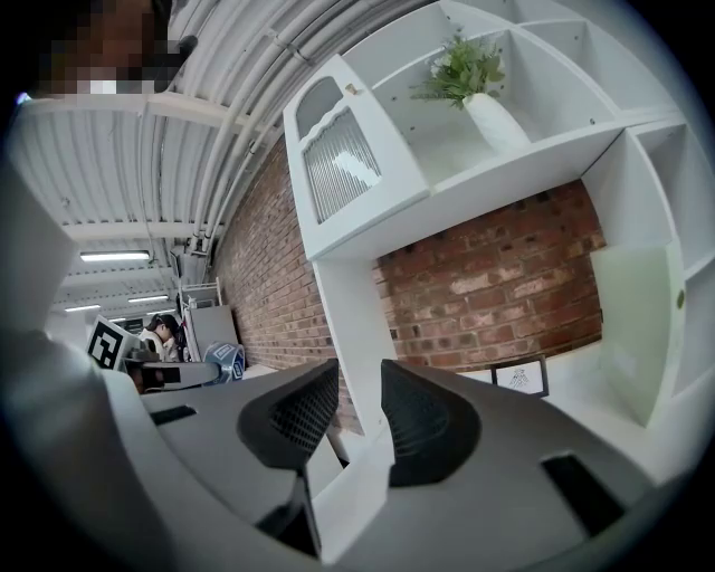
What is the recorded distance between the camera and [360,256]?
0.50 meters

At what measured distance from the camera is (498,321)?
0.43m

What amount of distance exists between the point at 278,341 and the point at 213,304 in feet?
9.57

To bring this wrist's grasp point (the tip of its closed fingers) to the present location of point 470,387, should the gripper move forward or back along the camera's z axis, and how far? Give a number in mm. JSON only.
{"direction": "back", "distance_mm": 44}

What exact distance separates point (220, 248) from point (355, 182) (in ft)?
10.25

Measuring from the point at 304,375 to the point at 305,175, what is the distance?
1.508ft

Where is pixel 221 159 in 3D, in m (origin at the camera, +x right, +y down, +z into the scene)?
(-1.444, -1.289, 1.241)

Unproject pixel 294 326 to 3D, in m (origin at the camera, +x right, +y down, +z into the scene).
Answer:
(-0.435, 0.304, 1.073)

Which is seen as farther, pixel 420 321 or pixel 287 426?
pixel 420 321

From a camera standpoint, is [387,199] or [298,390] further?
[387,199]

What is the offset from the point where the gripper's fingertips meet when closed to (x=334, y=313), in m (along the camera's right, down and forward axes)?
(-0.053, 0.024, 0.296)

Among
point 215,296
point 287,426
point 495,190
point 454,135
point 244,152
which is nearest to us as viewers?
point 287,426

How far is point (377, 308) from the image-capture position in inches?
21.89

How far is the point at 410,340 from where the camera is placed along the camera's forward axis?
23.96 inches

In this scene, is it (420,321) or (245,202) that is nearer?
(420,321)

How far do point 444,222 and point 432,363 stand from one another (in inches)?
19.26

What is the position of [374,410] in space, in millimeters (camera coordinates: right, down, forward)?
(44, 360, 402)

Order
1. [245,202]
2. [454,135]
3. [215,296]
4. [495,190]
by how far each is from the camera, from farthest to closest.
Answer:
[215,296]
[245,202]
[454,135]
[495,190]

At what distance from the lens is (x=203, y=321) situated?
162.6 centimetres

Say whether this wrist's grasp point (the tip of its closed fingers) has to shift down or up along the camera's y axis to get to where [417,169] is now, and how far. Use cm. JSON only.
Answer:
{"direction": "up", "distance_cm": 22.7}

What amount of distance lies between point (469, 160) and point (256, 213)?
5.321 feet

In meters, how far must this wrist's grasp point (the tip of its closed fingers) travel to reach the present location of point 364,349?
0.37

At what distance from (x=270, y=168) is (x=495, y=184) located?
62.41 inches

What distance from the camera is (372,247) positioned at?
1.470ft

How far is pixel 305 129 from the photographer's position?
0.39m

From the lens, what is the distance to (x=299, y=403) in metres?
0.07

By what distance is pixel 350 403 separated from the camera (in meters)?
0.83
